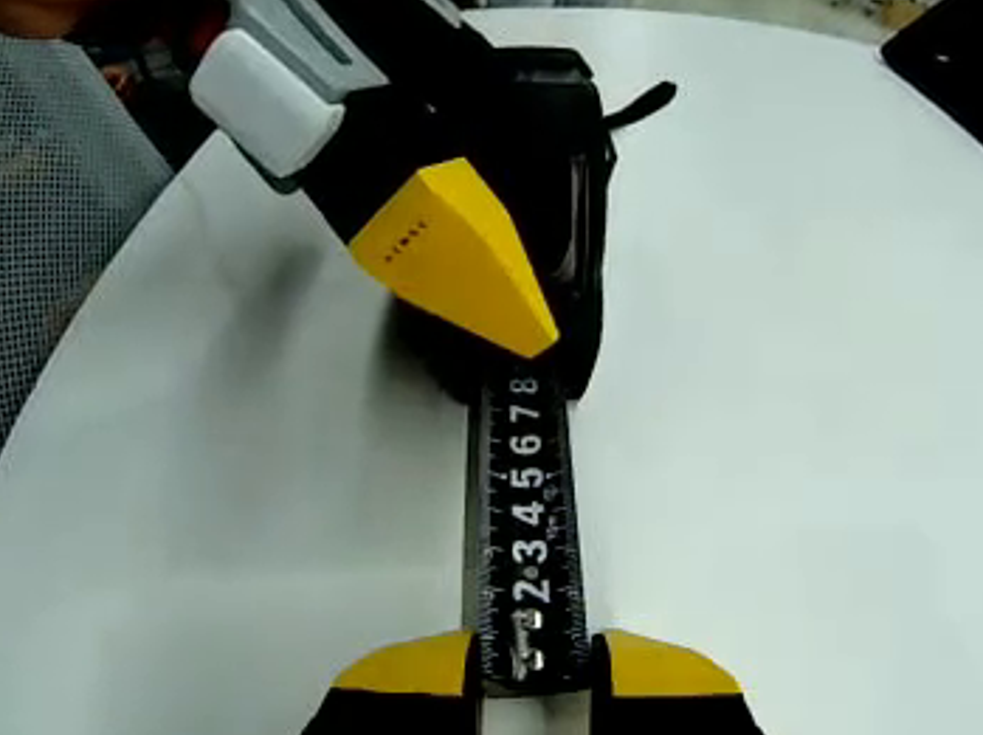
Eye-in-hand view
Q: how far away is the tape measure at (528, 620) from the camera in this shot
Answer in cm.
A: around 11.2 cm
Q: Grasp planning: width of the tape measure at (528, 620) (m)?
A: around 0.023 m
